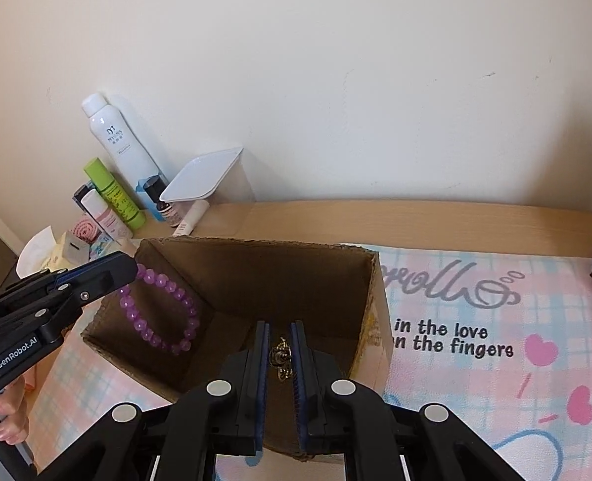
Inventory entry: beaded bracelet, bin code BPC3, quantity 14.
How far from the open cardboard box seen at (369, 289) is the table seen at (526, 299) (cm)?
17.1 centimetres

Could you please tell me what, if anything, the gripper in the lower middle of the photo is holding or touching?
It appears to have a small, ornate gold-coloured object between its jaws.

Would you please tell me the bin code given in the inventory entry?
BPC3

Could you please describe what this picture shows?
A black gripper reaches over an open cardboard box on a table with a pastel checked cover, while another black gripper at the left is by a purple beaded bracelet, and bottles and other small items stand near a white wall.

